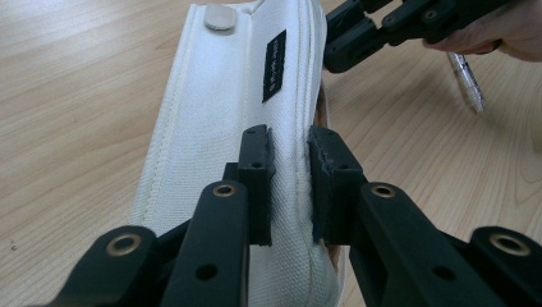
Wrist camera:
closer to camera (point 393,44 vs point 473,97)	point 393,44
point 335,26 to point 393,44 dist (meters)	0.041
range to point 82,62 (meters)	0.204
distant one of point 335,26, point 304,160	point 335,26
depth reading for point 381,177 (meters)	0.203
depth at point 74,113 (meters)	0.182
